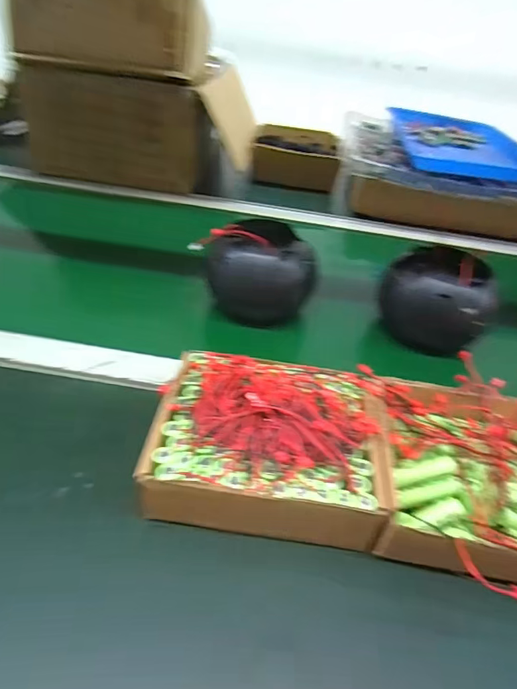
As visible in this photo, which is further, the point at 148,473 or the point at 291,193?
the point at 291,193

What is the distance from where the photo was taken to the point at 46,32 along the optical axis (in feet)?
2.236

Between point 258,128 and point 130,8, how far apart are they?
44.6 centimetres

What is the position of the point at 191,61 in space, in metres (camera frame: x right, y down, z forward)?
(-0.106, -0.446, 0.697)

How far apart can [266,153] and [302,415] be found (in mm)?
709

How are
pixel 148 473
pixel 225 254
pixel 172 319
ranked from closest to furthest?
1. pixel 148 473
2. pixel 225 254
3. pixel 172 319

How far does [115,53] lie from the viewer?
0.690 meters

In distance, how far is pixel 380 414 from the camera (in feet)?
1.171

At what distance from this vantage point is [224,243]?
0.487m

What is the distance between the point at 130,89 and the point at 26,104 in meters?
0.192

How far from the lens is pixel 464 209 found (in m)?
0.789

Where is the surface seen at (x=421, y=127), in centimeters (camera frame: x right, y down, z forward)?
(34.0, -45.4, 92.6)

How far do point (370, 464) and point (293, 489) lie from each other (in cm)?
6.3

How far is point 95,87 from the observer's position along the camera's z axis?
734 millimetres

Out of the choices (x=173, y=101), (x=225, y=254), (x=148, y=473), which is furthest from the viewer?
(x=173, y=101)

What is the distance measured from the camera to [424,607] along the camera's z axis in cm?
29.7

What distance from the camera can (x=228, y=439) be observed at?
313 millimetres

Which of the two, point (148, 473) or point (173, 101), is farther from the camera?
point (173, 101)

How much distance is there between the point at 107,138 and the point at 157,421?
65.9 cm

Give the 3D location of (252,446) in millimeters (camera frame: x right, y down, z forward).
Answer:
(-4, 71, 308)

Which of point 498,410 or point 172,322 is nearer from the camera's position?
point 498,410

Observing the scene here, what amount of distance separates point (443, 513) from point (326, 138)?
948 millimetres

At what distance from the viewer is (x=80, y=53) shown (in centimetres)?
69.7
